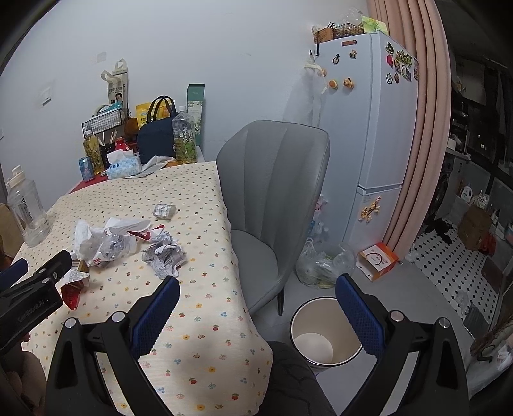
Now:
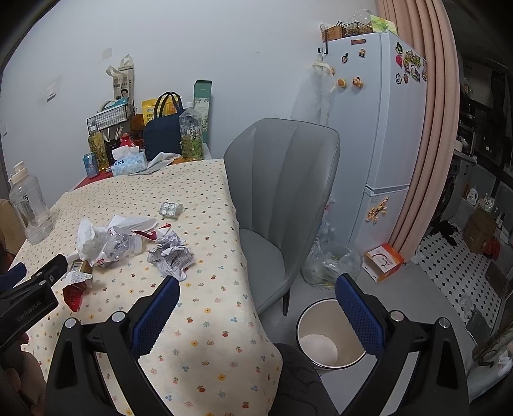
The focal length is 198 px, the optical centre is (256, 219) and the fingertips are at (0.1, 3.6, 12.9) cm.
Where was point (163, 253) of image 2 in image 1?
[156, 251]
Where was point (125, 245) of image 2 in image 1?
[120, 245]
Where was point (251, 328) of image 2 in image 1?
[240, 322]
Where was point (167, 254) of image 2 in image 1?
[160, 252]
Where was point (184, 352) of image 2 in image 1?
[176, 346]
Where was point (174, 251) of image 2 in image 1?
[167, 249]
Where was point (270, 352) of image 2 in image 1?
[260, 346]
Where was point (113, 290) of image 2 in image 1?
[109, 288]
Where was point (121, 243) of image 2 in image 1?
[117, 243]
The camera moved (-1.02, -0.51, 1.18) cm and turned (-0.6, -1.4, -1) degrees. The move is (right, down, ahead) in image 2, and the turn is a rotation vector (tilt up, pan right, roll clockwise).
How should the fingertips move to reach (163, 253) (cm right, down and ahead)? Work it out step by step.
In image 1: (156, 251)
Lens distortion: too large to triangulate
Depth ≈ 23.2 cm
Right of the camera ≈ -12.0 cm
Down from the camera ≈ 4.4 cm
From the fingertips = (right, down, depth) - fingertips = (-12.0, 4.4, 23.2) - (0.1, 3.6, 12.9) = (-12.1, 0.8, 10.3) cm
Between the fingers? no
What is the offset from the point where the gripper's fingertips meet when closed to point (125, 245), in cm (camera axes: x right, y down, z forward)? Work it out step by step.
In image 1: (120, 245)
Lens distortion: too large to triangulate
Depth ≈ 26.6 cm
Right of the camera ≈ -21.1 cm
Down from the camera ≈ 4.2 cm
From the fingertips = (right, down, depth) - fingertips = (-21.1, 4.2, 26.6) - (0.1, 3.6, 12.9) = (-21.2, 0.6, 13.7) cm
Between the fingers? no
